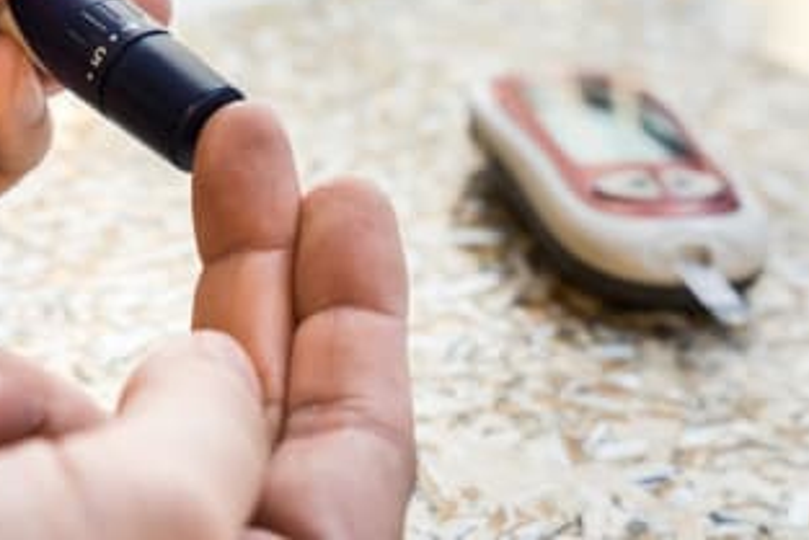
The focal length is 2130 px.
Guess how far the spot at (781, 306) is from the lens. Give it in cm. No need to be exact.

47 centimeters

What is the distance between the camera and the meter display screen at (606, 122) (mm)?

502 millimeters

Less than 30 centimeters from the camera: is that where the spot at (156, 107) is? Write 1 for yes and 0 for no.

0

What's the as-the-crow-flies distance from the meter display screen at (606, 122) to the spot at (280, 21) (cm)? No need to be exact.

13 centimeters

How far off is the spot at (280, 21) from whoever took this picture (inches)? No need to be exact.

23 inches

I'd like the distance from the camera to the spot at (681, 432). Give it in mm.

432 millimeters

